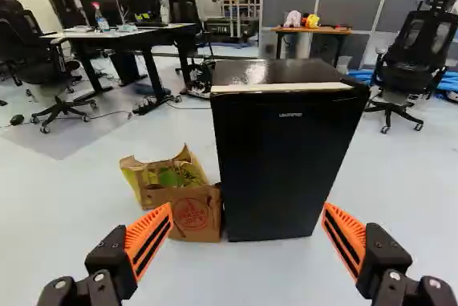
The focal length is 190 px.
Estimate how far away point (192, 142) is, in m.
1.713
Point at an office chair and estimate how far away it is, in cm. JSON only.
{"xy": [418, 51], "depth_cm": 147.8}
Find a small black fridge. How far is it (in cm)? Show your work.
Location: (289, 158)
Edges: (217, 152), (349, 145)
Size in the image = sqrt((349 - 217)^2 + (152 - 145)^2) = 132 px
Actual size: about 44.0 cm
Depth = focal length * actual size / size in the image = 190 * 44.0 / 132 = 63.3 cm
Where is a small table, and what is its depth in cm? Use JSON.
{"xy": [314, 30], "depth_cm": 244.7}
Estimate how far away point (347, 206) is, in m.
1.159
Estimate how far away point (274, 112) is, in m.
0.546
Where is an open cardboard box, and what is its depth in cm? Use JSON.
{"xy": [196, 210], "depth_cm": 93.5}
